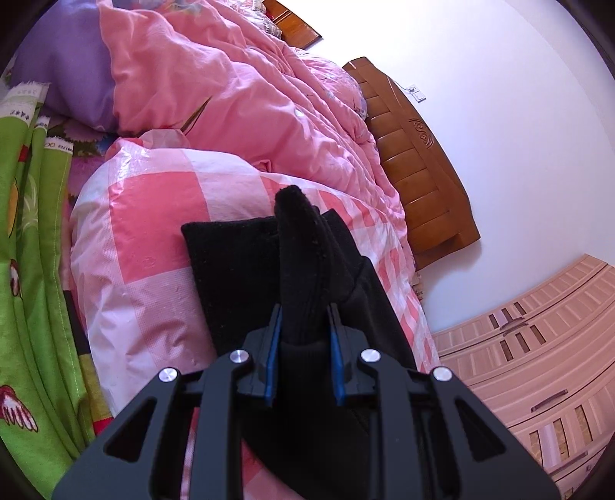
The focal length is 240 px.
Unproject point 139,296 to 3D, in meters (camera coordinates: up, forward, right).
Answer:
(-0.019, 0.087, -0.074)

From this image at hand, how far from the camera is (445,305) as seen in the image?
1739 millimetres

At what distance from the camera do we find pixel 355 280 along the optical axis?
0.18 metres

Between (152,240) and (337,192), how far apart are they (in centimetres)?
28.3

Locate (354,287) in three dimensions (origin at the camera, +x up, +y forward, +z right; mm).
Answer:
(-24, 172, 36)

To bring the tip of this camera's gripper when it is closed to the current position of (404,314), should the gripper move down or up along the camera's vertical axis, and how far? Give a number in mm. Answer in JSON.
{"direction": "down", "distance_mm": 76}

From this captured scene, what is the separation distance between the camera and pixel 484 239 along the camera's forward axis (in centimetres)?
150.8

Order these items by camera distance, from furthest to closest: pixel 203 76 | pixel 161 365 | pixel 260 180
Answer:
pixel 203 76 → pixel 260 180 → pixel 161 365

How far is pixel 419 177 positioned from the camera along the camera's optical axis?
1.53m

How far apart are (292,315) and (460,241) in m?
1.84

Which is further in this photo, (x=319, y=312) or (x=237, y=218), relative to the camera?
(x=237, y=218)

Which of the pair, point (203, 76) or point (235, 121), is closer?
point (203, 76)

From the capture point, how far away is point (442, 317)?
1.76 meters

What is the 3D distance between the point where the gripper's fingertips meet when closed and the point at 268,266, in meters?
0.04

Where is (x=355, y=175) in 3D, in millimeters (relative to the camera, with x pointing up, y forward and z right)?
(196, 560, 124)

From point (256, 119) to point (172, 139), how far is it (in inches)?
5.15

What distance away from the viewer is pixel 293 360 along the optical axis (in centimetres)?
9.3

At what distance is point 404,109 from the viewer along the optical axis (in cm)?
152.0

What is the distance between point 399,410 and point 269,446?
0.08 metres

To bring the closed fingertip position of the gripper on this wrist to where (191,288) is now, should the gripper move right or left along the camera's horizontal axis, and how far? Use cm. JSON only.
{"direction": "left", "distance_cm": 5.5}

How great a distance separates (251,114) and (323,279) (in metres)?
0.29

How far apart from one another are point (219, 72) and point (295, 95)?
37.1 cm

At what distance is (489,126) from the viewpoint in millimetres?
1297

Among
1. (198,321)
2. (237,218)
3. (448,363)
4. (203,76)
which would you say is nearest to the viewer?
(198,321)

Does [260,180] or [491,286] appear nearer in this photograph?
[260,180]

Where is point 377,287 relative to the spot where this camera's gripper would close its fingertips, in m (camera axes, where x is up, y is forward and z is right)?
(0.006, 0.075, 0.064)

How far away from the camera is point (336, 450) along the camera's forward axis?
9.7 centimetres
